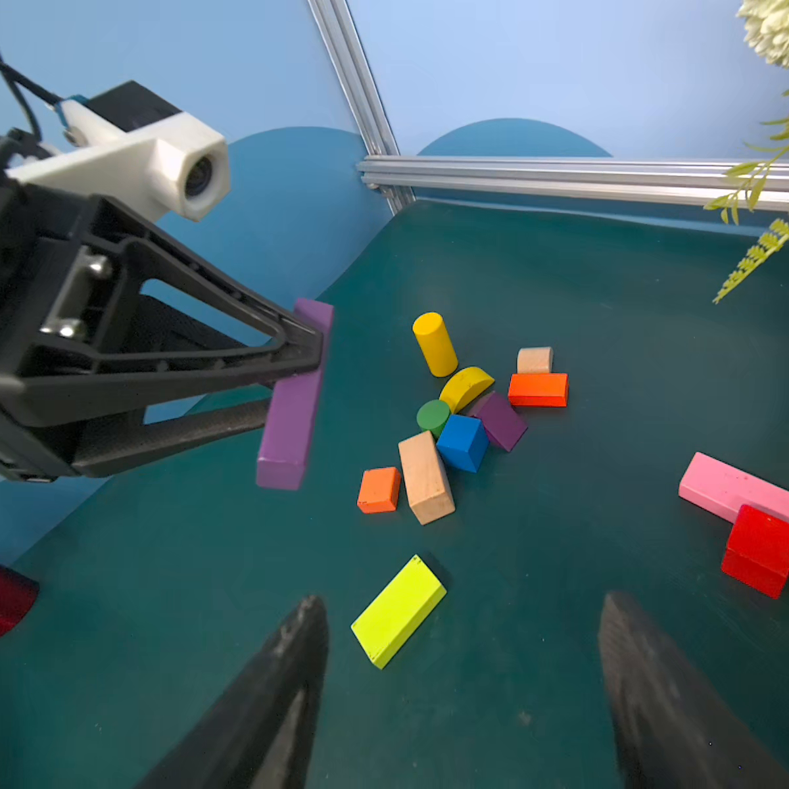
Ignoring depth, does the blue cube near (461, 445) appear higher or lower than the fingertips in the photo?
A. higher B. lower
A
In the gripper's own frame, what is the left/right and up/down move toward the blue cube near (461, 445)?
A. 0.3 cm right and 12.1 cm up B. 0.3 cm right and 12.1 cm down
B
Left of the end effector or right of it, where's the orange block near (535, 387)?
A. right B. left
A
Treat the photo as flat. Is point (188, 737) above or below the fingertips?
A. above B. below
B
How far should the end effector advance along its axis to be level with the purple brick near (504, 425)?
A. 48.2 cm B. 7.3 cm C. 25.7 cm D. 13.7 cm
C
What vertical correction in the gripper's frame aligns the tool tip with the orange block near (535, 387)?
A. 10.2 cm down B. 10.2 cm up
A
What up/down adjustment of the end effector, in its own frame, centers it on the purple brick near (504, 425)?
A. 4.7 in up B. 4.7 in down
B
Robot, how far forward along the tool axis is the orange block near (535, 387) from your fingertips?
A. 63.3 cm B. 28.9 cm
B
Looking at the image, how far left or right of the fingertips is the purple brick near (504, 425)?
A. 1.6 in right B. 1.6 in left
A
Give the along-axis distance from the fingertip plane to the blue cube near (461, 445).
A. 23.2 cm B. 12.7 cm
A
